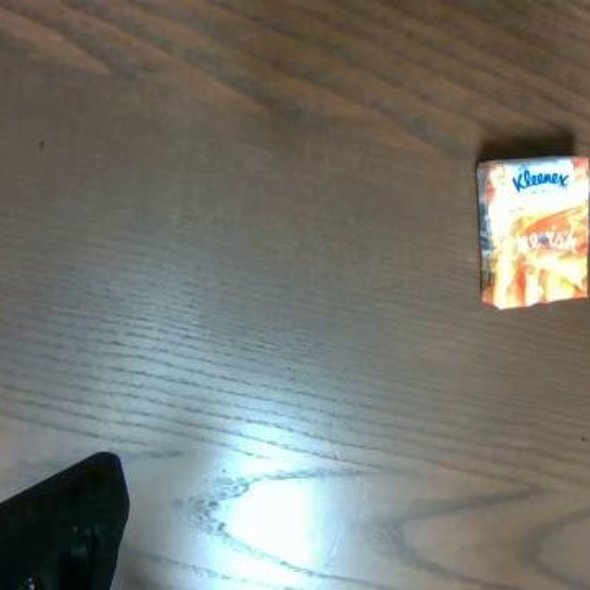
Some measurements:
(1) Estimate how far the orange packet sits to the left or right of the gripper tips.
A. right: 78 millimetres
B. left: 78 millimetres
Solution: A
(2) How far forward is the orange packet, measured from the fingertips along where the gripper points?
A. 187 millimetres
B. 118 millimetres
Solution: A
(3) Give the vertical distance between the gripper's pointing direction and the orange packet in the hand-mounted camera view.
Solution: Up: 4 millimetres.
